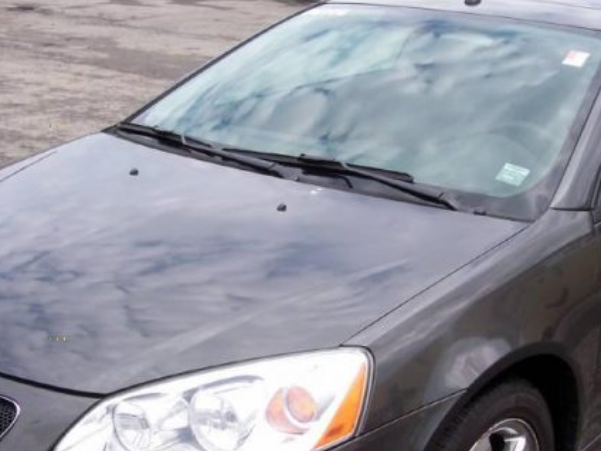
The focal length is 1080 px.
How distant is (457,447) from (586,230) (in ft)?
2.82

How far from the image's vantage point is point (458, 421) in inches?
99.8

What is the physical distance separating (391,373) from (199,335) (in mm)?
441

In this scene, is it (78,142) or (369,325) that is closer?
(369,325)

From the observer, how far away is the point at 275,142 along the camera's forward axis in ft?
11.6

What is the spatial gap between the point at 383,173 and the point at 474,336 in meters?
0.79

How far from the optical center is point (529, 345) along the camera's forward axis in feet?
8.94

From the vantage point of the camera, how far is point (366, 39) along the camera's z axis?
3908 mm

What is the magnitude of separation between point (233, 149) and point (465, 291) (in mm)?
1177

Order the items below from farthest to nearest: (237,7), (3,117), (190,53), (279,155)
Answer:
(237,7)
(190,53)
(3,117)
(279,155)

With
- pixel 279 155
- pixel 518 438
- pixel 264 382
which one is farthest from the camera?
pixel 279 155

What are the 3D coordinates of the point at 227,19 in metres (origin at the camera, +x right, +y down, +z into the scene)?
(-1.32, -3.74, 19.89)

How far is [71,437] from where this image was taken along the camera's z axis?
2.28 m

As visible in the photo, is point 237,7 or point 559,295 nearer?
point 559,295

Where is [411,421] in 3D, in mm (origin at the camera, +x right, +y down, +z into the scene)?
(249, 439, 2400)

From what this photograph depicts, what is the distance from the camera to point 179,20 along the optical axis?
19223 mm

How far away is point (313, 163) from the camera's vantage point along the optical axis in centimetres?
333

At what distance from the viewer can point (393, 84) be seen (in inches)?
142

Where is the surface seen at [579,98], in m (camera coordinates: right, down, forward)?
(0.87, -0.39, 3.36)

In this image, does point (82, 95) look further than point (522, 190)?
Yes

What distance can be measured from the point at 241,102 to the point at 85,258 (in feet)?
3.94

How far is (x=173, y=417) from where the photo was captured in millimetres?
2290

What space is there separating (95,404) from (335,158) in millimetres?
1321
